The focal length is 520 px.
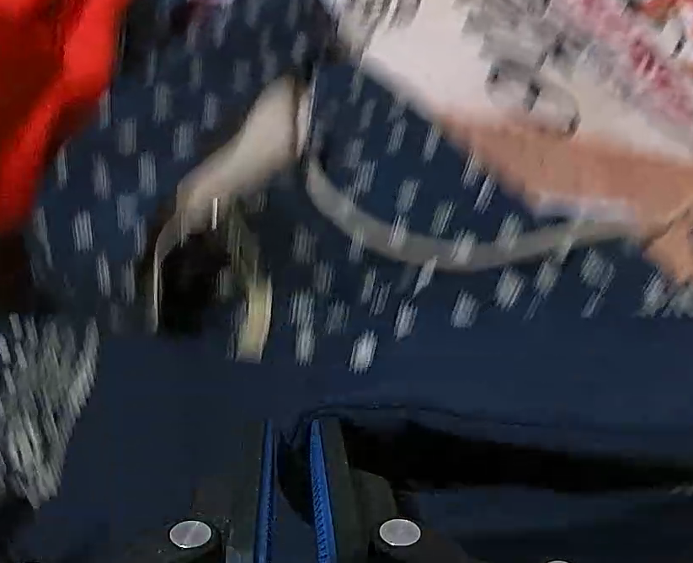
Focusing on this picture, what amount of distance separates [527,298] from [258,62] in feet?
0.612

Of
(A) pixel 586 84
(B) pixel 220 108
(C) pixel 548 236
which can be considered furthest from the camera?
(A) pixel 586 84

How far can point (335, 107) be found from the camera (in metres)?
0.275

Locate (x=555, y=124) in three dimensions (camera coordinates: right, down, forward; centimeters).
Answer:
(11.8, -8.8, 26.1)

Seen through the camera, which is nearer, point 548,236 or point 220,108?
point 548,236

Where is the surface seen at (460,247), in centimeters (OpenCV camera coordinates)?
(4.9, -1.5, 21.6)

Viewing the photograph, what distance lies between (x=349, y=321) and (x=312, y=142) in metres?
0.099

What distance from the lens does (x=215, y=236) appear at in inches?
8.63

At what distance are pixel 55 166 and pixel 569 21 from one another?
36.7 cm

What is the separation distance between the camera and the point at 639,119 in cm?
26.7

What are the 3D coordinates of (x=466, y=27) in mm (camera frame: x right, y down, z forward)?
(88, -178, 322)

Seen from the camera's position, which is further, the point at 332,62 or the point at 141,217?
the point at 332,62

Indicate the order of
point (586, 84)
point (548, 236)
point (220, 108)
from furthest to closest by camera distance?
point (586, 84) > point (220, 108) > point (548, 236)

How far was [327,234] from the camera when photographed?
23.1 cm

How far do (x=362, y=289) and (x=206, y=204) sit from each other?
0.255 ft

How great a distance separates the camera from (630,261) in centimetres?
19.8

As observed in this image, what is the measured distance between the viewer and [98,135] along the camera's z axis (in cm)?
21.8

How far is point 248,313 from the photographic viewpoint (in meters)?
0.235

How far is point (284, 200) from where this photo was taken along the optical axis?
22.7 cm

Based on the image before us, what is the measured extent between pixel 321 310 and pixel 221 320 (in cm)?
5.0

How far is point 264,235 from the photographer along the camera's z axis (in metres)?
0.223

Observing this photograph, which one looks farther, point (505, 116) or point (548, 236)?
point (505, 116)

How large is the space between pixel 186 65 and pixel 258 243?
10.4 centimetres
